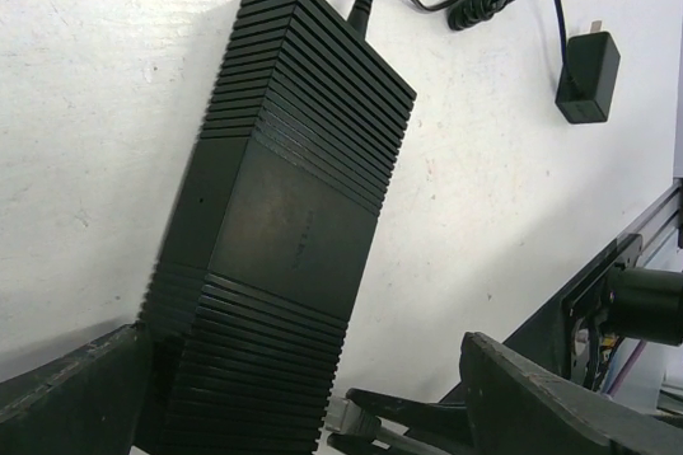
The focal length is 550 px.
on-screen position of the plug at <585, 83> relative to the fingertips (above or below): above
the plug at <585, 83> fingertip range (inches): 12.1
